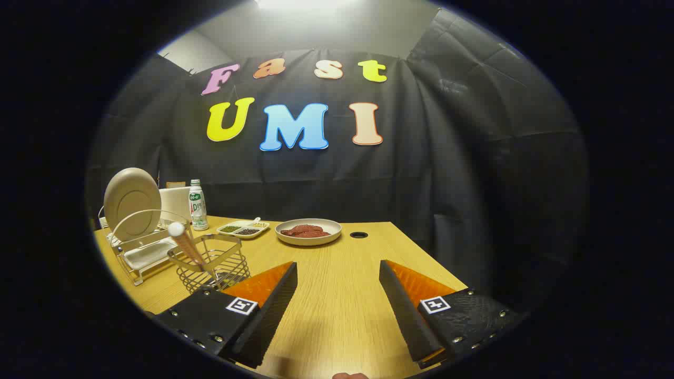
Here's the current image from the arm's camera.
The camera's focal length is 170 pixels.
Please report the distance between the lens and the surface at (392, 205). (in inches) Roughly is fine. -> 34 in
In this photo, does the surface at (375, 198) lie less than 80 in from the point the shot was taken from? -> yes
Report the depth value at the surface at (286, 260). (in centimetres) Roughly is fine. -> 32 cm
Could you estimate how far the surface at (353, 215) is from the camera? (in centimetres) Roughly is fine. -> 84 cm
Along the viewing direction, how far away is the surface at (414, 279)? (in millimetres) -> 108 mm
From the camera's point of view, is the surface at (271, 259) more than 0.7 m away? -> no
